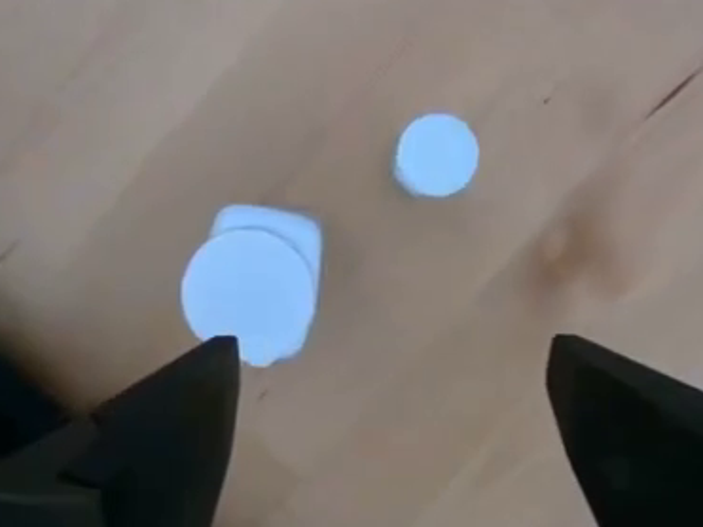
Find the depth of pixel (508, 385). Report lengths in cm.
27.3

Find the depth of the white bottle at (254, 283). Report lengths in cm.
17.9

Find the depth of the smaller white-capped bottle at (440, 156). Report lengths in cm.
19.7

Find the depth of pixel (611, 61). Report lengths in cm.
25.5

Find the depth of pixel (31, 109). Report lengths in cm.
25.5

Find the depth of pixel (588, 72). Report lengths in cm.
25.6

